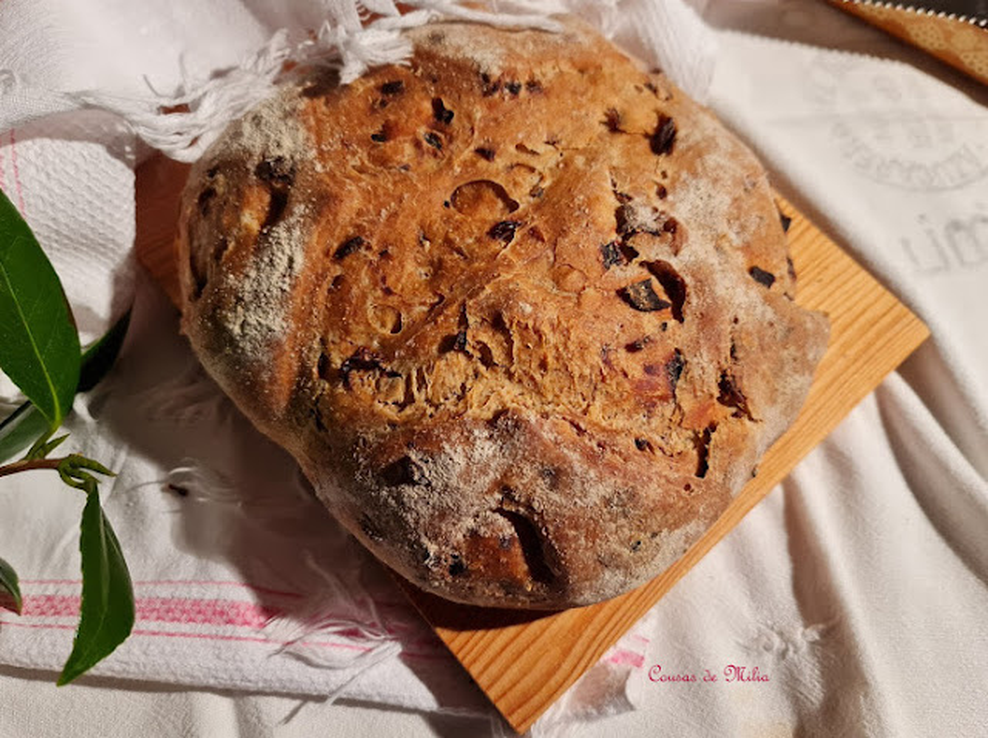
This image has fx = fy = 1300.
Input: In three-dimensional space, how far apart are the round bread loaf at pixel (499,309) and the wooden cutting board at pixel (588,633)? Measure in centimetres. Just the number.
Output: 14
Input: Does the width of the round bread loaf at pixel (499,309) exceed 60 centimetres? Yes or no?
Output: No
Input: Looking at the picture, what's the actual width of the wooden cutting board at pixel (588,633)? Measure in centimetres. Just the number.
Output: 19
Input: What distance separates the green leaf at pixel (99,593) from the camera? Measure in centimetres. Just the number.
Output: 44
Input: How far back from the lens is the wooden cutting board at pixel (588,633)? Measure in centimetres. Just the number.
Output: 52
